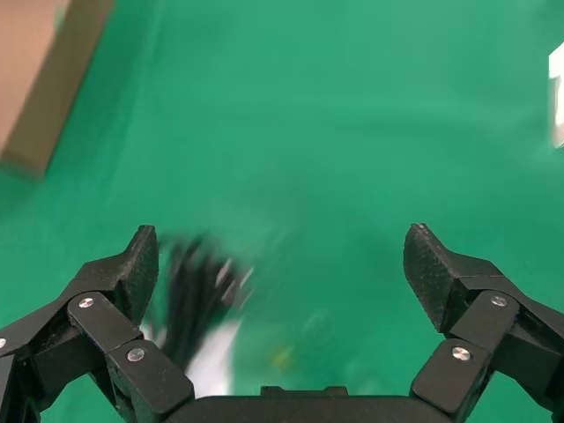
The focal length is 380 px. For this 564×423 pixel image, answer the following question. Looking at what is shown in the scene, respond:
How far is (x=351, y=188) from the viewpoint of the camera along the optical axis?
0.981 ft

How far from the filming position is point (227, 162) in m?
0.31

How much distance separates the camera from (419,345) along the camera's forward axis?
267mm

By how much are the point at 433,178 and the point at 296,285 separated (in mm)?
131

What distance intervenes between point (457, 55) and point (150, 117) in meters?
0.26

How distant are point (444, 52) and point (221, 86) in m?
0.19

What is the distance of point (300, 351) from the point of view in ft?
0.89

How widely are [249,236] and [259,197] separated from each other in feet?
0.10

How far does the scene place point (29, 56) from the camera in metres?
0.34

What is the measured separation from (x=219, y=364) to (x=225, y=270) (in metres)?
0.07

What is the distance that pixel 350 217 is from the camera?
0.29 m

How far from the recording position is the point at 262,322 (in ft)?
0.92

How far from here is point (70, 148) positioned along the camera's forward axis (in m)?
0.33

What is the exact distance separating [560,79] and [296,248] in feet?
0.79

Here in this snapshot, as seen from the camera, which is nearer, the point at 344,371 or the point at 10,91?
the point at 344,371

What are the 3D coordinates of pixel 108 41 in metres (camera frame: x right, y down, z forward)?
(-0.164, -0.161, 0.353)

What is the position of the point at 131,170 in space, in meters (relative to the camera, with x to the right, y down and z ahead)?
(-0.128, -0.035, 0.319)

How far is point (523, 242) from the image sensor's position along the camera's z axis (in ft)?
0.92

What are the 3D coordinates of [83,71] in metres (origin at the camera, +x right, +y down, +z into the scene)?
(-0.185, -0.130, 0.345)
